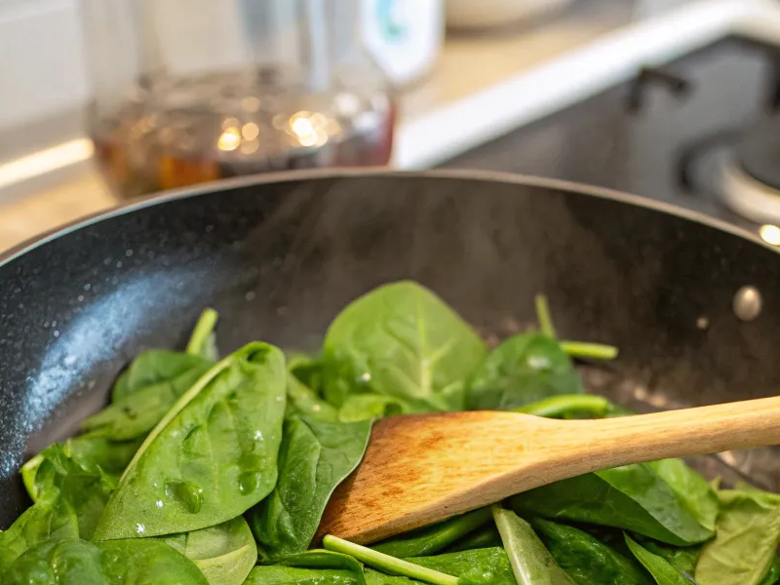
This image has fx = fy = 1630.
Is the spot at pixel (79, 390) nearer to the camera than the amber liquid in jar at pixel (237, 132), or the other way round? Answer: spot at pixel (79, 390)
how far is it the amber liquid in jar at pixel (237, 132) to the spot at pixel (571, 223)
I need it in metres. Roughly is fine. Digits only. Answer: 0.16
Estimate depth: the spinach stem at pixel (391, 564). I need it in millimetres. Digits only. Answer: 494
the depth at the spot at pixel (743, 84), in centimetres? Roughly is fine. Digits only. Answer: 83
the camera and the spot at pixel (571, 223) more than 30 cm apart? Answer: yep
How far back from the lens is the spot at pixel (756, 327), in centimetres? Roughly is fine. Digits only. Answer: 59
